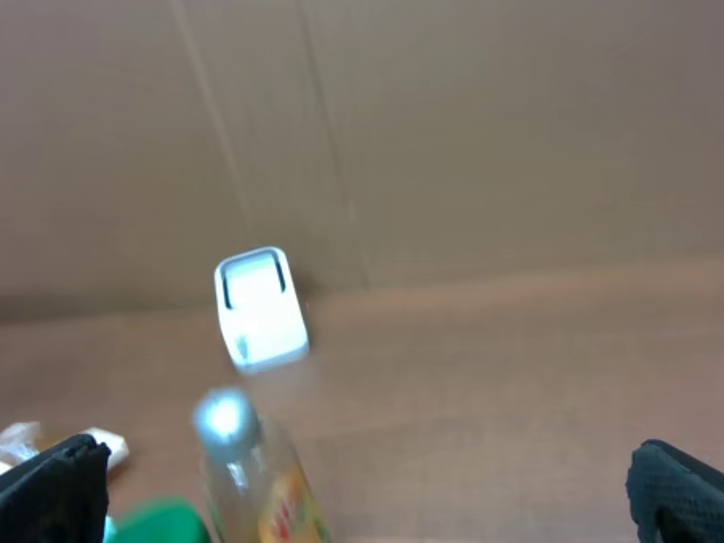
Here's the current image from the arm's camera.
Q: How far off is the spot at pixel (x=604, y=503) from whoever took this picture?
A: 347 mm
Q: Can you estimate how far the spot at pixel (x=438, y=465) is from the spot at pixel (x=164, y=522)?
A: 204 mm
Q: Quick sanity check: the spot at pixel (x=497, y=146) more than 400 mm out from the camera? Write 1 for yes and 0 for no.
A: 1
